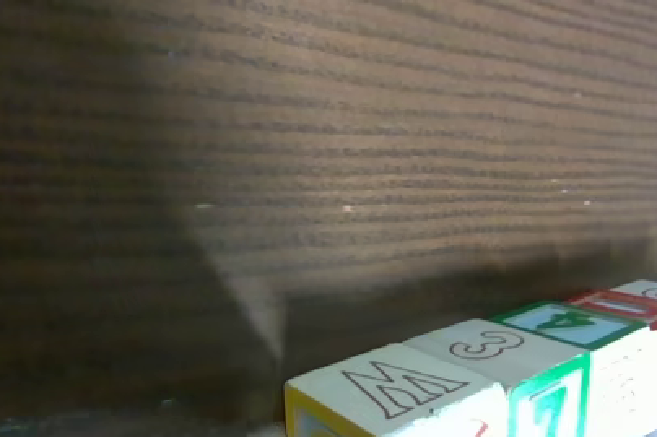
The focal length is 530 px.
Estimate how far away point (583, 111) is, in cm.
14.9
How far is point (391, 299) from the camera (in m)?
0.120
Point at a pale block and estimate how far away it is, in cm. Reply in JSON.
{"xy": [607, 333], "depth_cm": 11.9}
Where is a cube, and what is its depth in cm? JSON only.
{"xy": [542, 367], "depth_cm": 10.2}
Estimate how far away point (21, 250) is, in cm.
7.6
